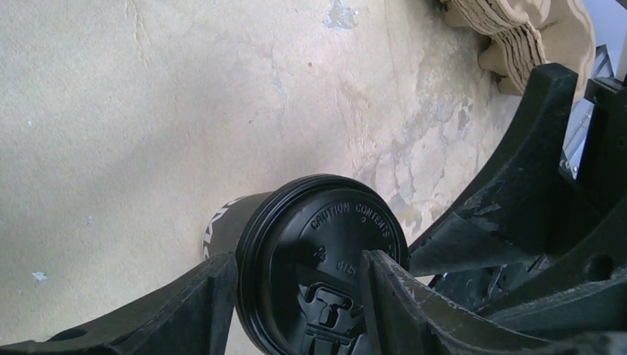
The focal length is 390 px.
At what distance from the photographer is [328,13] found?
308 millimetres

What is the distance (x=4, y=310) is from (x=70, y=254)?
0.039m

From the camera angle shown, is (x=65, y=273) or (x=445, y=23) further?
(x=445, y=23)

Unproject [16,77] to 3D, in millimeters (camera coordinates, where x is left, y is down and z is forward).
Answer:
(154, -52, 204)

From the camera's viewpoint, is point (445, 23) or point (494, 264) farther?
point (445, 23)

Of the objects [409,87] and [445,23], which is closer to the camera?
[409,87]

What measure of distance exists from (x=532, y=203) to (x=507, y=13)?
8.07 inches

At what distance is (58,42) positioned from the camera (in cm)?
21.4

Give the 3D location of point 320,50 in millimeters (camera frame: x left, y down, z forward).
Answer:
(-5, -98, 304)

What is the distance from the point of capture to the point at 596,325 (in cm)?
13.7

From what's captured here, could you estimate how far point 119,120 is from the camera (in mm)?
229

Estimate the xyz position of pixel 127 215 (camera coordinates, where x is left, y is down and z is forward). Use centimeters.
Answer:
(11.1, 2.3, 23.0)

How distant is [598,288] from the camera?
11.8 cm

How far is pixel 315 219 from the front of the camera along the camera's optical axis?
16.1cm

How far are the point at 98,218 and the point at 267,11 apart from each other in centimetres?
17.8

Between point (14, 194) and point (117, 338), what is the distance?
0.183 meters

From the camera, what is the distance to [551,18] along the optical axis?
392 mm

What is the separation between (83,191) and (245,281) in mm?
128

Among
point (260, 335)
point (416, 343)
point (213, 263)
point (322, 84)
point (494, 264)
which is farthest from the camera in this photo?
point (322, 84)

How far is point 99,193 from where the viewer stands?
0.730ft

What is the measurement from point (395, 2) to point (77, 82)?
0.862 ft

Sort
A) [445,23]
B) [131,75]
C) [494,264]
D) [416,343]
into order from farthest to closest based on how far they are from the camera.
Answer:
[445,23] > [131,75] > [494,264] > [416,343]

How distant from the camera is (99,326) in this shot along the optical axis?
76 mm
